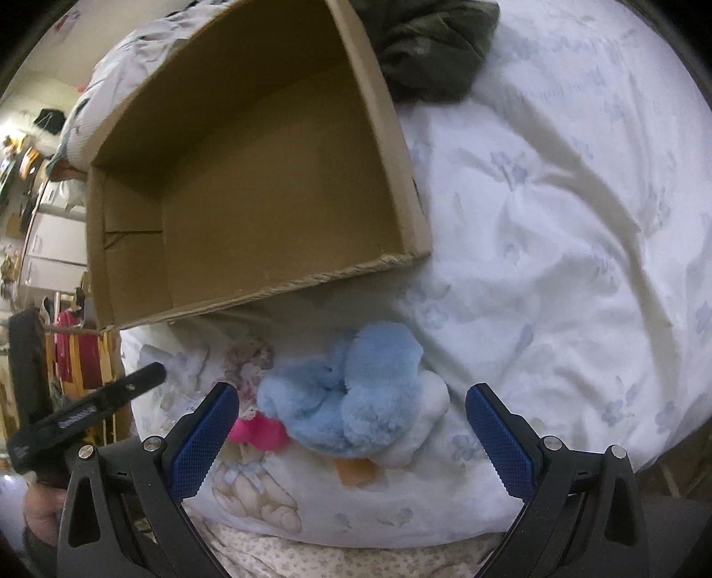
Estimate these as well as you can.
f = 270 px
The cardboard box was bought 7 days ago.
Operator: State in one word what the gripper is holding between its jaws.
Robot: Nothing
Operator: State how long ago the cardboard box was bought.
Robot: The cardboard box was bought 7 days ago.
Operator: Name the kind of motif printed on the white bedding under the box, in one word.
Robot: Floral
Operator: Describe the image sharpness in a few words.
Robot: Slightly soft and grainy
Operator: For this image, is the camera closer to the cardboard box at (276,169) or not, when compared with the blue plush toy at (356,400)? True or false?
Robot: false
